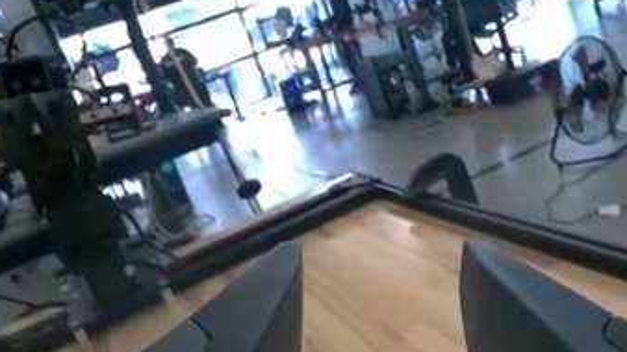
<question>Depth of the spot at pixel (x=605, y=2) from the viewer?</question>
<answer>4.77 meters</answer>
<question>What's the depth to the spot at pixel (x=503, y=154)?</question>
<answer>3.58 meters</answer>
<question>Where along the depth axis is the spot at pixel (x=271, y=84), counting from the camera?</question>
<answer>5.70 meters</answer>
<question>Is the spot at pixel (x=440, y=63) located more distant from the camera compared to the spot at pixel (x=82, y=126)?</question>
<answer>yep</answer>
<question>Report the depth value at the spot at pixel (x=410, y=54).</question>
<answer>5.27 meters</answer>
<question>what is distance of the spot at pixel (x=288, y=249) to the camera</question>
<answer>0.10 meters</answer>
